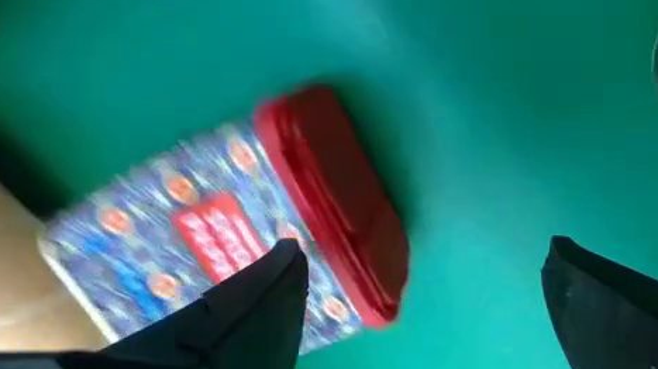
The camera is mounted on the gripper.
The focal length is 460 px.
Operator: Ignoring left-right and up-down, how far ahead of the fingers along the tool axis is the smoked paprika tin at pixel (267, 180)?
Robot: 1.3 centimeters
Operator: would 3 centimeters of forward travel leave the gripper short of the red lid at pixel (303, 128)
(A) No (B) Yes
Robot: A
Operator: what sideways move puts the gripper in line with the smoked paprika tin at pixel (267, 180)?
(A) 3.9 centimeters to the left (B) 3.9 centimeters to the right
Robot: A
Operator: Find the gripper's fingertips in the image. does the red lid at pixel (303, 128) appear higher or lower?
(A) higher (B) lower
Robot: A
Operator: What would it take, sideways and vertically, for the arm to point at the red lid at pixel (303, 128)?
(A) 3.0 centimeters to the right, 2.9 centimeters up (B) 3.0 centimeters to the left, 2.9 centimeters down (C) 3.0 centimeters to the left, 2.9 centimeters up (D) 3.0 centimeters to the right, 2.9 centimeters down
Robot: C
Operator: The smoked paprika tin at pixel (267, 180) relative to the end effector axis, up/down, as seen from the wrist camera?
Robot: 1.6 centimeters up
